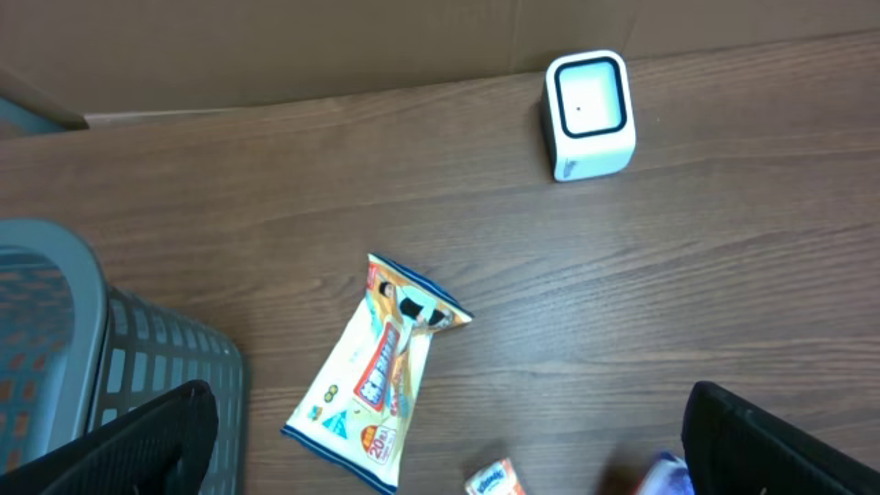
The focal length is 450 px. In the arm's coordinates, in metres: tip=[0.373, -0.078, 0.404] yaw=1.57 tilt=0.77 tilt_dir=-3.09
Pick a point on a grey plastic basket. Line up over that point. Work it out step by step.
Grey plastic basket: pixel (99, 351)
Going straight down, the gripper lands at: (459, 394)
Error right in the image: about -0.199 m
Error up in the image: about 0.022 m
Image right, in the arm's axes = (cos(yaw), sin(yaw)) = (cos(1.57), sin(1.57)) = (0.001, 1.000)
Image up, in the arm's axes = (-sin(yaw), cos(yaw)) = (-1.000, 0.001)
Move = error right * image right + error up * image up = -0.199 * (0.001, 1.000) + 0.022 * (-1.000, 0.001) = (-0.022, -0.199) m
New position = tip + move = (0.373, -0.078) + (-0.022, -0.199) = (0.351, -0.277) m
Distance to move = sqrt((-0.022)^2 + (-0.199)^2) = 0.200 m
Already lined up (within 0.02 m)? 0.200 >= 0.02, so no
